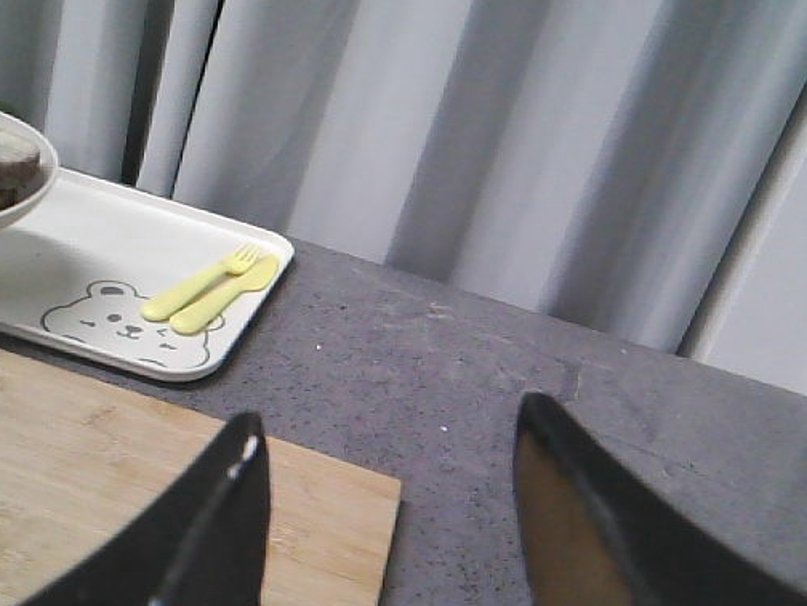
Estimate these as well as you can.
Compared with the jaws, is the wooden cutting board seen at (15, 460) on the left or the right? From what I can see, left.
How far must the end effector move forward until its tips are level with the wooden cutting board? Measure in cm. 23.1 centimeters along the approach axis.
